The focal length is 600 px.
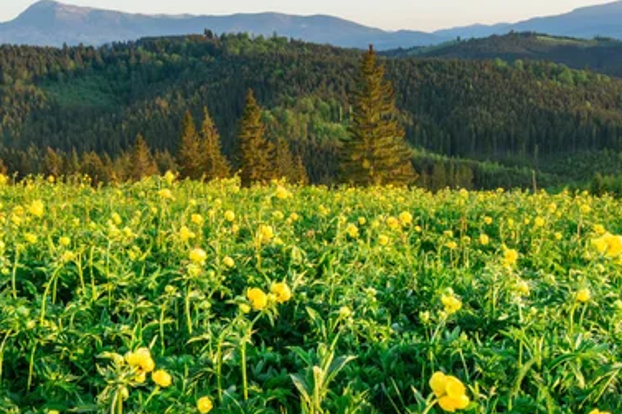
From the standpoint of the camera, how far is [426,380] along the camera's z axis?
2.63 m

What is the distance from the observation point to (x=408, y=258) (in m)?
4.24

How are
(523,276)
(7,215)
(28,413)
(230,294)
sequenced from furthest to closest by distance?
(7,215) > (523,276) > (230,294) > (28,413)

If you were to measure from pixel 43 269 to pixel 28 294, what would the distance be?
0.19 metres

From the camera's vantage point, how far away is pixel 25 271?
3.55 metres

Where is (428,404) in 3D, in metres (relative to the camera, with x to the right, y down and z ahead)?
(0.38, 0.64, 1.89)

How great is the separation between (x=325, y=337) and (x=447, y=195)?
6735 millimetres

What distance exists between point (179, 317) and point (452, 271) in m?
1.77

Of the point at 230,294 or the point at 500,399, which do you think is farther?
the point at 230,294

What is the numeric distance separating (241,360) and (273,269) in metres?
1.23

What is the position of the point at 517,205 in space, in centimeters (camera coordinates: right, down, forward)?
(259, -2, 732)

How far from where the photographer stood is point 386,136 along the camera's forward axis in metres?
47.8

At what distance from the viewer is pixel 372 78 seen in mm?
48146

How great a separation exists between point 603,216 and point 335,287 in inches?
196

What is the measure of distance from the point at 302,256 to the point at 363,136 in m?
44.4

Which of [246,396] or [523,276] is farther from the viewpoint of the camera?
[523,276]

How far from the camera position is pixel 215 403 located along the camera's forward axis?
244cm

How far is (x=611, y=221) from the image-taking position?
22.0ft

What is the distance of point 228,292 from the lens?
3.29 m

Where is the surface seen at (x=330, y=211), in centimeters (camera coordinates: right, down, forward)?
(21, 5, 618)

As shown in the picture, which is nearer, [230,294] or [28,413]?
[28,413]

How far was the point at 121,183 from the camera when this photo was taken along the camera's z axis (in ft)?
26.6

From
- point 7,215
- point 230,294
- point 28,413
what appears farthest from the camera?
point 7,215
